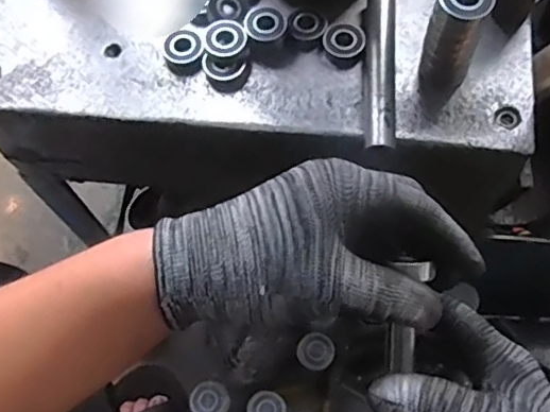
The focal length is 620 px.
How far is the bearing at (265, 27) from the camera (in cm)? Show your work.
Edges: (244, 25), (286, 25)
Actual size ≈ 3.4 cm
Apparent size = 286 - 244 = 42 px
Depth = focal length × actual size / apparent size = 620 × 3.4 / 42 = 50.2 cm
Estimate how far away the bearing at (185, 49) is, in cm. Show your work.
Edges: (183, 28), (183, 75)
Actual size ≈ 3.8 cm
Apparent size = 75 - 28 = 47 px
Depth = focal length × actual size / apparent size = 620 × 3.8 / 47 = 50.1 cm
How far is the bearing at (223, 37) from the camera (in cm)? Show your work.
Edges: (204, 39), (247, 39)
Actual size ≈ 3.5 cm
Apparent size = 247 - 204 = 43 px
Depth = focal length × actual size / apparent size = 620 × 3.5 / 43 = 50.5 cm
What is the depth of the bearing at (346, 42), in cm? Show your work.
Edges: (343, 23), (343, 68)
Actual size ≈ 3.7 cm
Apparent size = 68 - 23 = 45 px
Depth = focal length × actual size / apparent size = 620 × 3.7 / 45 = 51.0 cm
